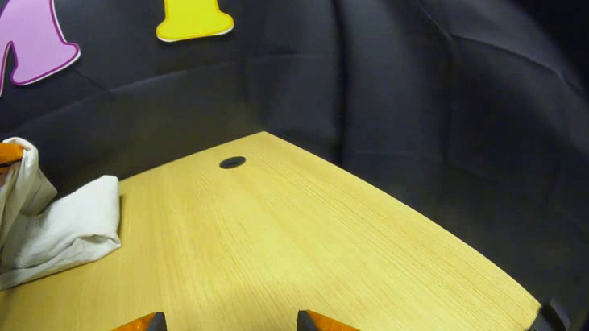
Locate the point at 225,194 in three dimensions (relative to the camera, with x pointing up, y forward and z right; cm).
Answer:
(-5.1, 39.1, -10.8)

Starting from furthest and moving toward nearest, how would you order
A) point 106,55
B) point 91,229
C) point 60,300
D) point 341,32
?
point 341,32 > point 106,55 > point 91,229 > point 60,300

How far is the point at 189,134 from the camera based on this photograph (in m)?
0.558

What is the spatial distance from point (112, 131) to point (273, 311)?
1.635ft

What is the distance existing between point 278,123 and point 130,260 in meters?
0.504

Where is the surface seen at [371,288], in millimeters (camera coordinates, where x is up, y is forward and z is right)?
(-118, 201, 76)

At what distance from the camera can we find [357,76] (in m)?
0.557

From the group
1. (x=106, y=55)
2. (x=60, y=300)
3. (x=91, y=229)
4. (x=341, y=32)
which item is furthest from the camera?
(x=341, y=32)

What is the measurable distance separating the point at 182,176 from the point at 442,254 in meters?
0.464

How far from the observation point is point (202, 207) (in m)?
0.363

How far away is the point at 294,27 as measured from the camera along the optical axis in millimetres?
545

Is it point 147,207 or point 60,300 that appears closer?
point 60,300

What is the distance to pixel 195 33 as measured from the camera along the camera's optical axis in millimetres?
457

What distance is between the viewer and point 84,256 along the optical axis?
253mm

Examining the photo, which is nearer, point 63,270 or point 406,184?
point 63,270

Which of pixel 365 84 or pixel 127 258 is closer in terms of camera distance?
pixel 127 258

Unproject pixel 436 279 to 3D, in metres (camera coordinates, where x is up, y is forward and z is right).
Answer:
(-0.110, 0.197, 0.143)

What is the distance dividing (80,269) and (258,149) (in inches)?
16.90

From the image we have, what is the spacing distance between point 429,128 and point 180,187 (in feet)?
1.855

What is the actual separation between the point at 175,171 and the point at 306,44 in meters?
0.455

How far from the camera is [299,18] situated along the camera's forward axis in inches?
21.03

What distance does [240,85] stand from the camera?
57.6 centimetres

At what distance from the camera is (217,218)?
1.091ft
